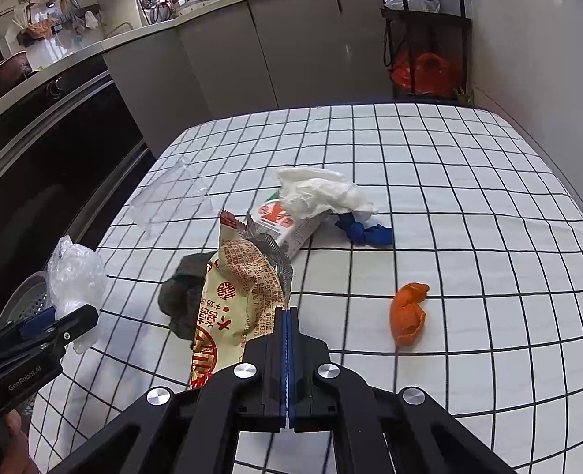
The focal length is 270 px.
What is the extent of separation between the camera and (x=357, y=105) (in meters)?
0.441

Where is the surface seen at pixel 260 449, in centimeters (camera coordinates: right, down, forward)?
(-2.0, 14.1, 13.9)

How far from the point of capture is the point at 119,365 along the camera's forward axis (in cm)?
20.2

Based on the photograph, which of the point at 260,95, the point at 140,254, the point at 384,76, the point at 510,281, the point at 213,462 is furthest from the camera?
the point at 260,95

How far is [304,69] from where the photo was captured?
1016 millimetres

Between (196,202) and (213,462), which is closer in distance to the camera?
(213,462)

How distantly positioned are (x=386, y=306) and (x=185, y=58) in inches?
51.75

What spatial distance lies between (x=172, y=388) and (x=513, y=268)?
315mm

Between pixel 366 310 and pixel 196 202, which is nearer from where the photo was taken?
pixel 366 310

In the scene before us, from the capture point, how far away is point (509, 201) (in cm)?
23.4

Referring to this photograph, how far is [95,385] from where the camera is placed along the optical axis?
0.187 m

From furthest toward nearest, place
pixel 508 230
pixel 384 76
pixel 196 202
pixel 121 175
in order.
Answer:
pixel 384 76
pixel 121 175
pixel 196 202
pixel 508 230

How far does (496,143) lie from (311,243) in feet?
1.107

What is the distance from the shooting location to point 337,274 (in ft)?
0.740

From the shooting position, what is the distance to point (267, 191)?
1.063 feet

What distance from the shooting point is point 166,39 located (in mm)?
834

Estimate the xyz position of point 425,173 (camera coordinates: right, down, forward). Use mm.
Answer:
(161, -78, 292)

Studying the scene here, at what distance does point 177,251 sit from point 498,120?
56.2cm

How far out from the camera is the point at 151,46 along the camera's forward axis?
763 mm

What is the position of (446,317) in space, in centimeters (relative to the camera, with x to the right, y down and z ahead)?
(12.0, 6.0, 17.7)

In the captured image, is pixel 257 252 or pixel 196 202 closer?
pixel 257 252

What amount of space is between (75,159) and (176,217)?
1.690 feet

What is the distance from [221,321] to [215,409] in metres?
0.068
